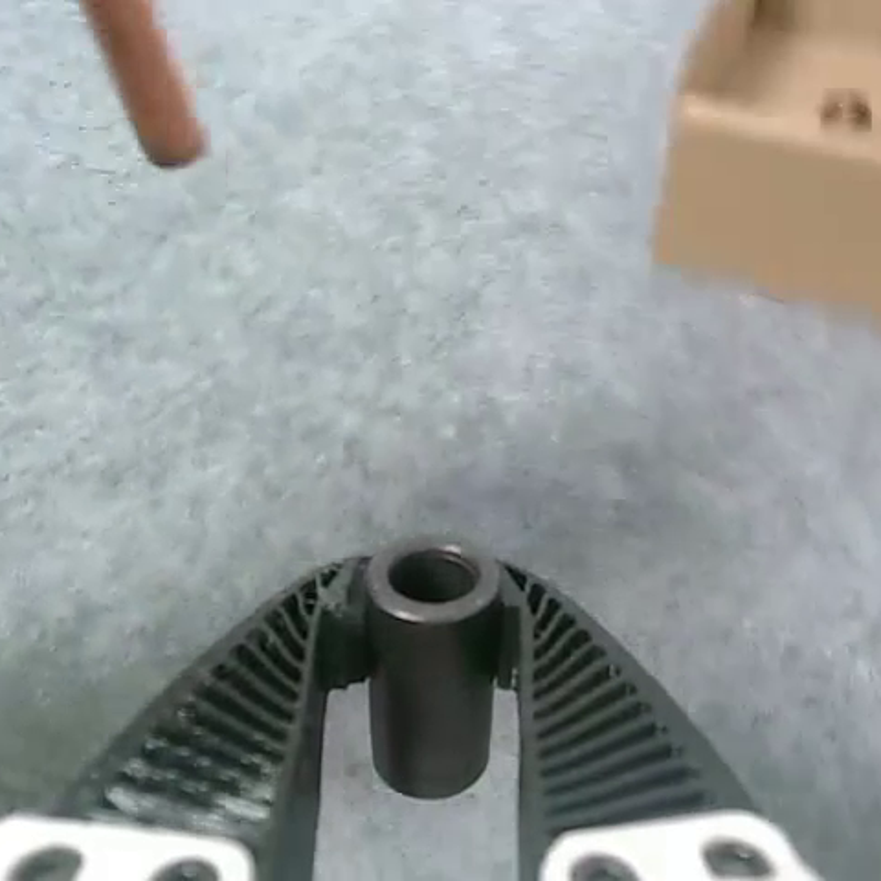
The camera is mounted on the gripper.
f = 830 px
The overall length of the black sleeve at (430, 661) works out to 4.2 cm.
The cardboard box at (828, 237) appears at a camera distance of 29.3 cm.
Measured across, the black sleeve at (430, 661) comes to 1.9 cm.
